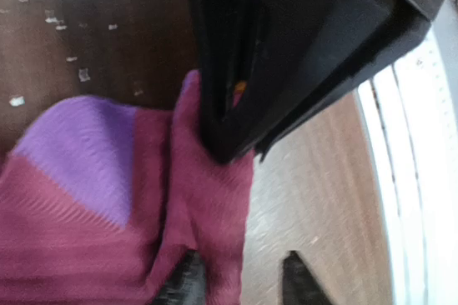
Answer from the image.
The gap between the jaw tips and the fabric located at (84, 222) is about 5.9 centimetres.
